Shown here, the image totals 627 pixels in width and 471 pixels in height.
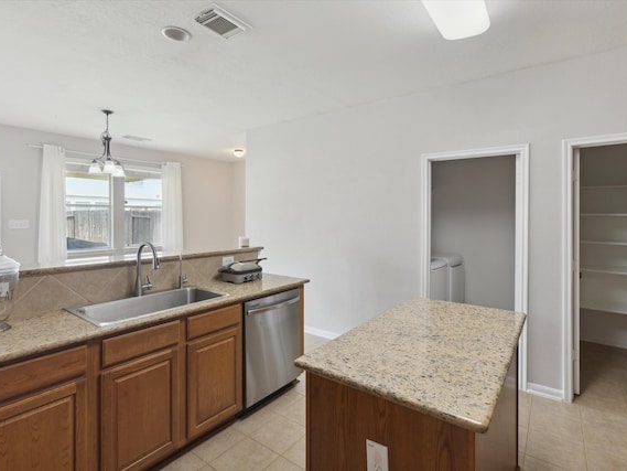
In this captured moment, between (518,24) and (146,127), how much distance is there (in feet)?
14.1

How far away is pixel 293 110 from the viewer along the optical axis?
3.81 m

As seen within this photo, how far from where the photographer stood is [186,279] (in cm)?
264

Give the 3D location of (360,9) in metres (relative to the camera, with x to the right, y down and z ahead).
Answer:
(0.28, -1.32, 1.97)

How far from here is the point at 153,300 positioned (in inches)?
92.4

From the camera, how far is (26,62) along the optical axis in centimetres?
267

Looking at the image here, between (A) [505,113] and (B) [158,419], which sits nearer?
(B) [158,419]

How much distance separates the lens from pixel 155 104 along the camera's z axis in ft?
12.0

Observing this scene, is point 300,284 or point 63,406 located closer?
point 63,406

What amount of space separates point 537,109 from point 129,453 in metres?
3.54

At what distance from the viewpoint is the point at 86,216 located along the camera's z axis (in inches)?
209

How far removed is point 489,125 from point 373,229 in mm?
1419

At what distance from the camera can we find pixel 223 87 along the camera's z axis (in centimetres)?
318

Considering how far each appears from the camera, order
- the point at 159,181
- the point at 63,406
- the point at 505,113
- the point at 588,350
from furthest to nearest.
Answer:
1. the point at 159,181
2. the point at 588,350
3. the point at 505,113
4. the point at 63,406

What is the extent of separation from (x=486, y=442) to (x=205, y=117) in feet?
13.5

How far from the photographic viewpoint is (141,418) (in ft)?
5.91

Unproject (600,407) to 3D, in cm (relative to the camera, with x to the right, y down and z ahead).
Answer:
(213, 128, 246)

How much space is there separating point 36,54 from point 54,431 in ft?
8.45

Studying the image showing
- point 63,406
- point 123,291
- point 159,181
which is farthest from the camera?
point 159,181

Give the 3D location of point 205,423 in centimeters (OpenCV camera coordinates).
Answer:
(-67, 116, 212)

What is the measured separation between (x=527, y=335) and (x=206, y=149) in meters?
5.42

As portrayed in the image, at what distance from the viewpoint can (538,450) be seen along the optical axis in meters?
2.04

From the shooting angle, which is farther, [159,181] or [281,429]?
[159,181]
